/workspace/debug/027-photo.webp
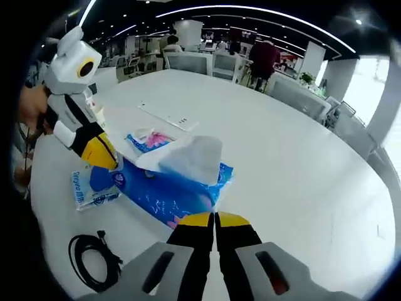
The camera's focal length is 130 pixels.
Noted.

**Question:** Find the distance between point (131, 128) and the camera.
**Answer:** 13.4 inches

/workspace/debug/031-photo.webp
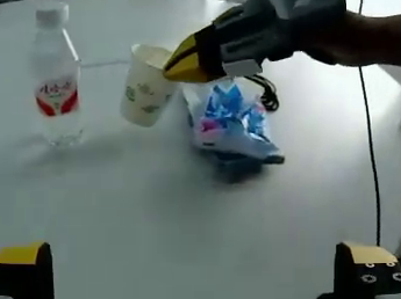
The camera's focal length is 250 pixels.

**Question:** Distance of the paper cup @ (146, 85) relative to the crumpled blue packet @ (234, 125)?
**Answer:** 4.8 inches

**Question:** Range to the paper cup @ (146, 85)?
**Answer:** 10.6 inches

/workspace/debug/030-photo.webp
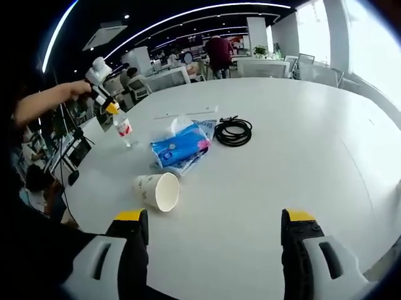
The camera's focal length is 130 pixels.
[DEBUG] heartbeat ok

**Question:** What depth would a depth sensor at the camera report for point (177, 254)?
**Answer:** 7.1 inches

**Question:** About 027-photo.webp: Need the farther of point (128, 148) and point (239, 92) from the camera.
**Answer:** Point (239, 92)

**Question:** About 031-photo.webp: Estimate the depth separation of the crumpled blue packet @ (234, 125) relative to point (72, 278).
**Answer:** 4.5 inches

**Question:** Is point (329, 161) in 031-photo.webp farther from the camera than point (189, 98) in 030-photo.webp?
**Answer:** Nope

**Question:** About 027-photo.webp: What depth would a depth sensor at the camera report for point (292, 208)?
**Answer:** 9.1 inches

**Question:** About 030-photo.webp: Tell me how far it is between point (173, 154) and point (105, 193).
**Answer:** 11.1 inches

